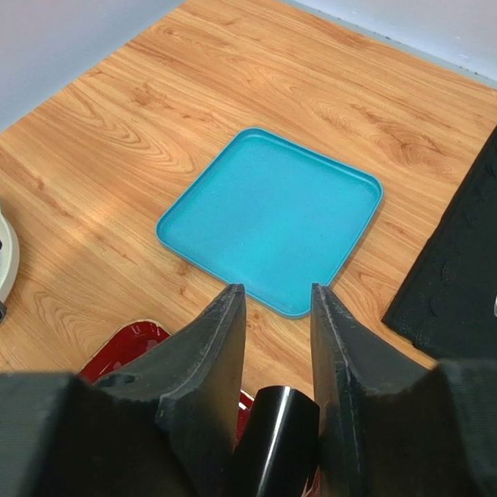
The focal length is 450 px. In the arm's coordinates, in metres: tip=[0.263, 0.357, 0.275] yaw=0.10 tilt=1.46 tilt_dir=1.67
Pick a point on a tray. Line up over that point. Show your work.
Tray: at (268, 219)
Going straight down, the gripper lands at: (290, 438)
Error right in the image: about -0.020 m
Error up in the image: about 0.214 m
Image right, in the arm's axes = (cos(yaw), sin(yaw)) = (cos(0.10), sin(0.10)) = (0.995, 0.100)
Image up, in the arm's axes = (-sin(yaw), cos(yaw)) = (-0.100, 0.995)
Move = error right * image right + error up * image up = -0.020 * (0.995, 0.100) + 0.214 * (-0.100, 0.995) = (-0.041, 0.211) m
Target = tip + move = (0.263, 0.357) + (-0.041, 0.211) = (0.222, 0.568) m
Length of the move = sqrt((-0.041)^2 + 0.211^2) = 0.215 m
Lined up before moving (within 0.02 m)? 0.215 >= 0.02, so no
